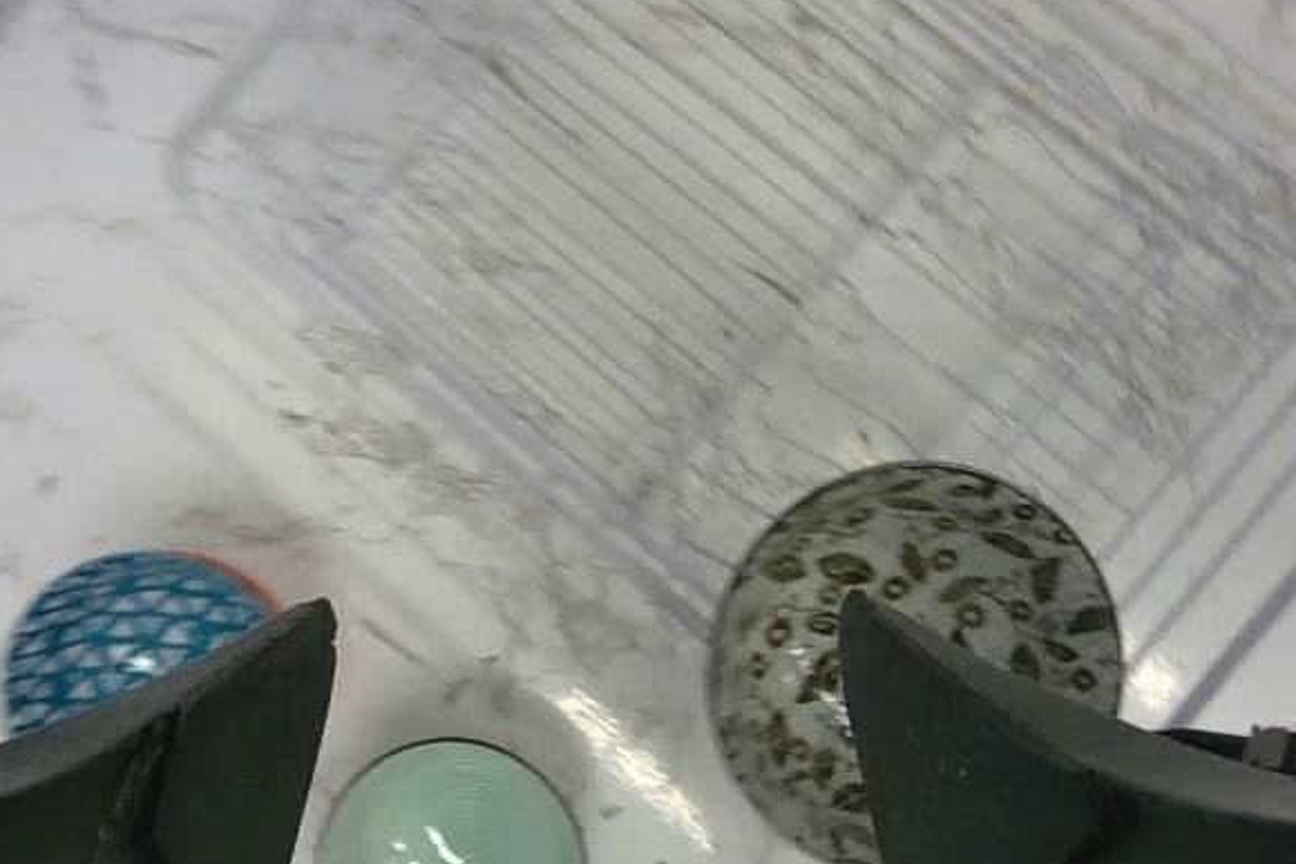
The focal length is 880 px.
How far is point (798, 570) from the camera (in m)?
0.266
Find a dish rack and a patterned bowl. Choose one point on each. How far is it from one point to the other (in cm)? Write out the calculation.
Dish rack: at (722, 237), depth ~ 41.4 cm
Patterned bowl: at (126, 617), depth ~ 38.0 cm
Offset in the image plane ~ 31.8 cm
Depth offset = 41.4 - 38.0 = 3.4 cm
Straight-line distance = sqrt(offset in the image plane**2 + depth offset**2) = sqrt(31.8**2 + 3.4**2) = 32.0 cm
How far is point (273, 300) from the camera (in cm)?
42.6
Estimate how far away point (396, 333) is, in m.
0.422
